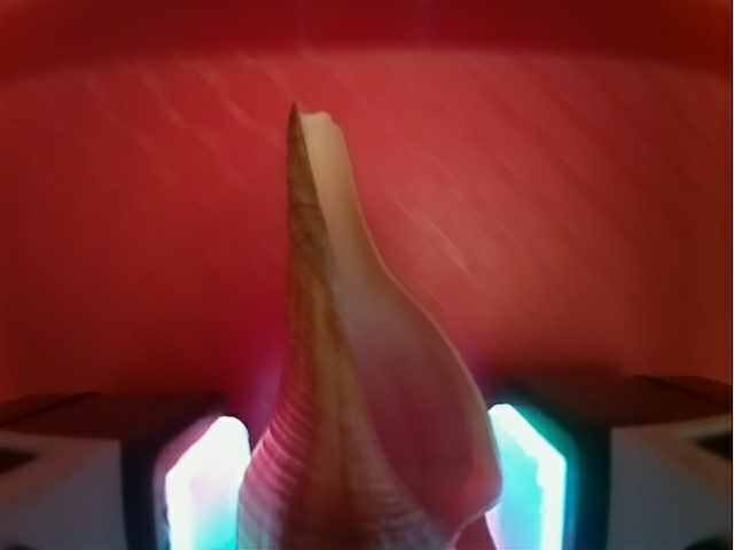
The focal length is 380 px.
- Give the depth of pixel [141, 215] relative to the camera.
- 8.4 cm.
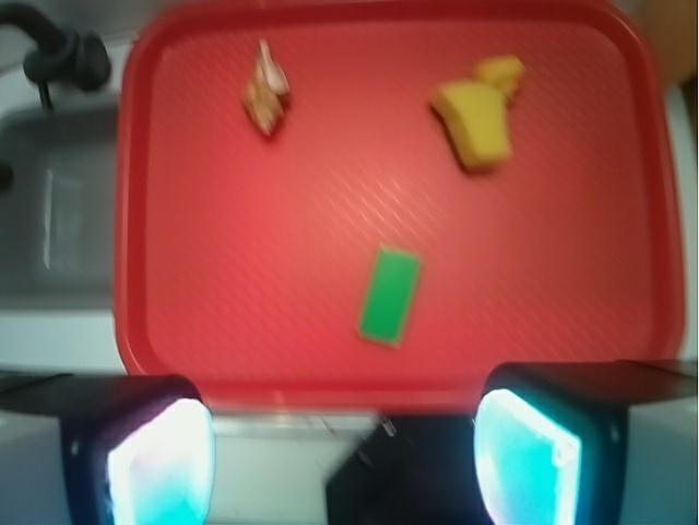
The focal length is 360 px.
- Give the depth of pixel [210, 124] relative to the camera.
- 26.3 cm.
